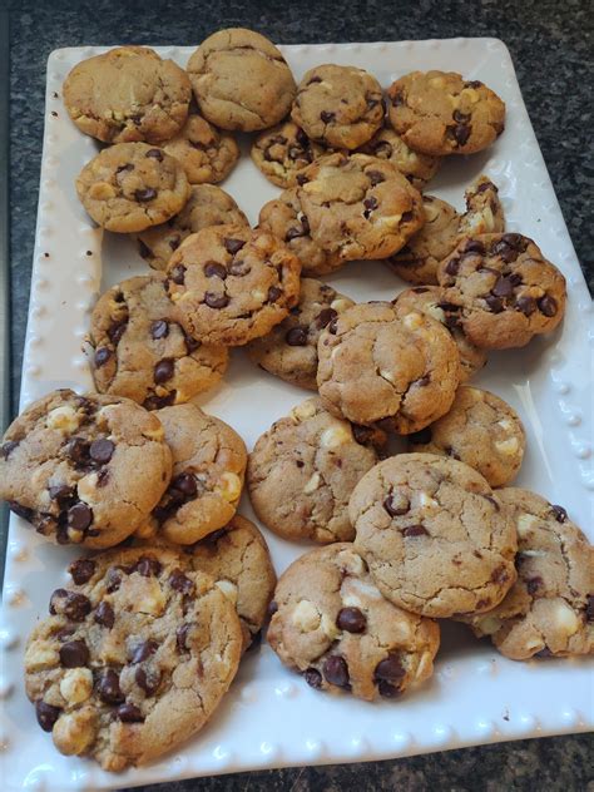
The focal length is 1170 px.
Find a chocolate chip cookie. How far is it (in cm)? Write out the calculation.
Location: (130, 656)
Edge pixels: (58, 748), (198, 573)
Size in the image = √((198 − 58)² + (748 − 573)²) = 224 px
Actual size ≈ 8.0 cm
Distance from the camera = focal length × actual size ÷ size in the image = 1170 × 8.0 ÷ 224 = 41.8 cm
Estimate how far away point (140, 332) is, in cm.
49.2
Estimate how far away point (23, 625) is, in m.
0.431
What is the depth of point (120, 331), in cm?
49.2
